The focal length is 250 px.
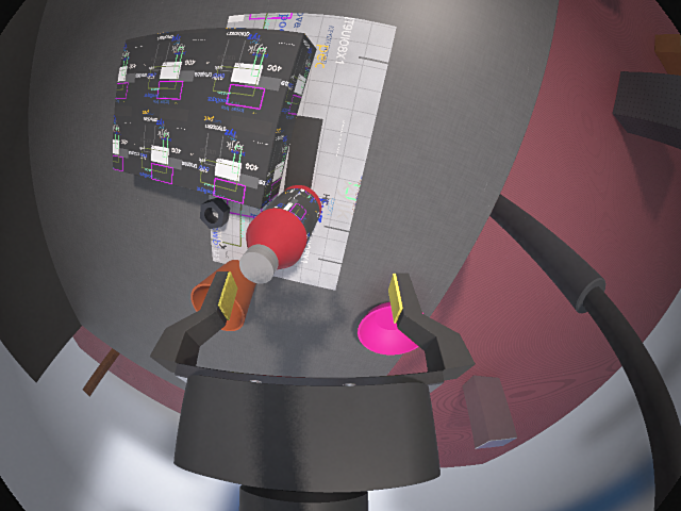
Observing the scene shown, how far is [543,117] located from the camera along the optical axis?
770 millimetres

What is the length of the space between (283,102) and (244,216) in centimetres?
17.9

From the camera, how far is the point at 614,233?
3.124 feet

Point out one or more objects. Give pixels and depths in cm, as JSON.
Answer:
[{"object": "nut", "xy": [210, 215], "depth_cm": 33.0}, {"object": "bottle", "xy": [280, 233], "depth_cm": 21.1}, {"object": "cup", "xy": [241, 297], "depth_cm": 31.7}, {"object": "box", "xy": [211, 109], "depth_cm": 20.7}, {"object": "bowl", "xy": [383, 332], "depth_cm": 41.0}]

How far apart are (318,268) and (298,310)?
95mm

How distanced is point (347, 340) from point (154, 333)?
52.7cm

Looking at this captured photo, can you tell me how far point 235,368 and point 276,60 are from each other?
2.035 ft

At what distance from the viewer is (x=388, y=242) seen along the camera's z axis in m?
0.334

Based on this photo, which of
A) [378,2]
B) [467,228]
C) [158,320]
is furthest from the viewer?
[158,320]

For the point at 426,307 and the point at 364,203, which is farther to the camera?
the point at 426,307

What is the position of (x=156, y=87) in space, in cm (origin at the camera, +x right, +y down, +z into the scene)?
(-21.2, -19.4, 19.1)

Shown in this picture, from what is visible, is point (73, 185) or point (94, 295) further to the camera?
point (94, 295)

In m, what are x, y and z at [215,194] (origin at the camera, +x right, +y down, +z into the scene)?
(-0.141, -0.069, 0.255)

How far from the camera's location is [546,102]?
0.729 meters

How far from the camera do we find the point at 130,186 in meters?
0.324

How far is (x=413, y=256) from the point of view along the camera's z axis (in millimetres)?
341

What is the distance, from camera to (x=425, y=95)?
235 mm

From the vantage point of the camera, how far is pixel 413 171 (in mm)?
284
